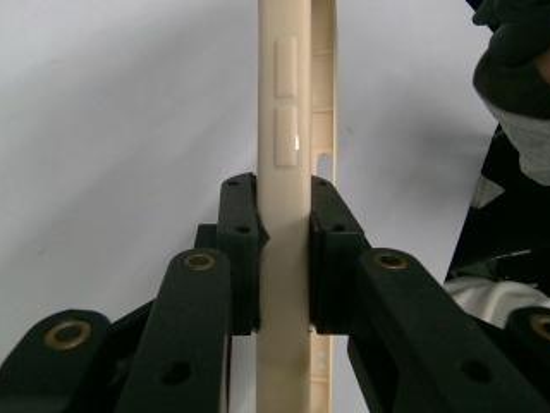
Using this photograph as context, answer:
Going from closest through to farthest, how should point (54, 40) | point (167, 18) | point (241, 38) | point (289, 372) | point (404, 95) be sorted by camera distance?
point (289, 372), point (54, 40), point (167, 18), point (241, 38), point (404, 95)

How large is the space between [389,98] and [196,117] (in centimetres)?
16.9

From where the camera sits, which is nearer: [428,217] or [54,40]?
[54,40]

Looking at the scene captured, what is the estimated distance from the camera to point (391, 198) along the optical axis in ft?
0.879

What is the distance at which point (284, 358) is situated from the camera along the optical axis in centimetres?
8.9

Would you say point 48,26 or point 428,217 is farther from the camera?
point 428,217

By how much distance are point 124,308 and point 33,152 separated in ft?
0.259

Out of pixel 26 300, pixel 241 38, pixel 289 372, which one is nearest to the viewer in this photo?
pixel 289 372

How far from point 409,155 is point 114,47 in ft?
0.718

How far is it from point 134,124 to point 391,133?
0.626 feet

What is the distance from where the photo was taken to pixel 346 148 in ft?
0.849

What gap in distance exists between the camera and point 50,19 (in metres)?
0.176

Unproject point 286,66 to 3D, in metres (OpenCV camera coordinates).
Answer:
(0.003, -0.034, 0.090)

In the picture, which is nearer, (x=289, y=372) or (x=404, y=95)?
(x=289, y=372)

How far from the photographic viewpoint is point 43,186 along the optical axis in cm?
15.4

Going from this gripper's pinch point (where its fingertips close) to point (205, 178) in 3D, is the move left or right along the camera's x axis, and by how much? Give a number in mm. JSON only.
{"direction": "left", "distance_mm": 39}

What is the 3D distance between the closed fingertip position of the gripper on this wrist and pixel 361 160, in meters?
0.165

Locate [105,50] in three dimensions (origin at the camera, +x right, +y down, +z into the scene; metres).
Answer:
(-0.087, -0.080, 0.186)

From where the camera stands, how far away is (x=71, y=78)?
173mm

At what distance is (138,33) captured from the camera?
199 millimetres

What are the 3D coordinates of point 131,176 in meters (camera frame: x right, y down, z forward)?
(-0.069, -0.014, 0.175)

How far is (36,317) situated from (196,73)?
5.84 inches

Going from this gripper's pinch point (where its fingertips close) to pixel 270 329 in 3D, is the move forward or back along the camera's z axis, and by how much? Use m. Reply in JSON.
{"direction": "back", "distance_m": 0.023}

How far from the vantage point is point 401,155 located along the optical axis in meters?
0.288

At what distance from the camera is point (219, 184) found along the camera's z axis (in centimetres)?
19.9

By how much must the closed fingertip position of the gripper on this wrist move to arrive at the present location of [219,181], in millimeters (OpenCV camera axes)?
(-33, -15, 88)

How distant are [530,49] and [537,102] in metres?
0.037
